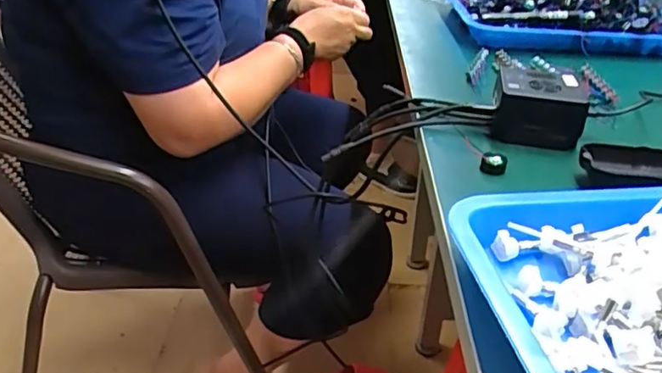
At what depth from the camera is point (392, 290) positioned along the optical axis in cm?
149.3

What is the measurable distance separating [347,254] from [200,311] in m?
0.674

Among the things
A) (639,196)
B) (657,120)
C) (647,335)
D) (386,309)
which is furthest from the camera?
(386,309)

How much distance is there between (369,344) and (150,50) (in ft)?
3.471

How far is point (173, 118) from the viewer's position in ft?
2.404

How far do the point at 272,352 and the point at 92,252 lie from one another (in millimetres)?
321

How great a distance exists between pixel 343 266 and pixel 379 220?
0.090m

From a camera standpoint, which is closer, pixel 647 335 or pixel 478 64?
pixel 647 335

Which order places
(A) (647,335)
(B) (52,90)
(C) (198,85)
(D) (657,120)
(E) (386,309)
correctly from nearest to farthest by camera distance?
1. (A) (647,335)
2. (D) (657,120)
3. (C) (198,85)
4. (B) (52,90)
5. (E) (386,309)

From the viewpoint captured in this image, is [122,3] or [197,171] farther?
[197,171]

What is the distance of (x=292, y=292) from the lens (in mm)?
902

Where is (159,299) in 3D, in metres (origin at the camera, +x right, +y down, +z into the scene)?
(-0.415, 0.275, 1.420)

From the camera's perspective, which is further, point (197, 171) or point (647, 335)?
point (197, 171)

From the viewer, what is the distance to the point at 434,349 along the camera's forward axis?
1.276 meters

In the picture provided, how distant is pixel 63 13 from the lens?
68.3cm

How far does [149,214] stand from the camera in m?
0.771

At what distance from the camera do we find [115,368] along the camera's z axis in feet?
4.064

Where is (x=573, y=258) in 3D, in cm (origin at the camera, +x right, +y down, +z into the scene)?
(15.2, 4.5, 35.6)

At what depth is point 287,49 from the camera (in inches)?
33.31

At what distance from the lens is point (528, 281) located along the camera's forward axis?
33.5 cm

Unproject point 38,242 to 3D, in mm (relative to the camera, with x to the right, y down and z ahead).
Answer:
(-439, 85, 888)

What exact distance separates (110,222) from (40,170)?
121 millimetres

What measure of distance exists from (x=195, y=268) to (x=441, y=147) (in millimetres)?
453
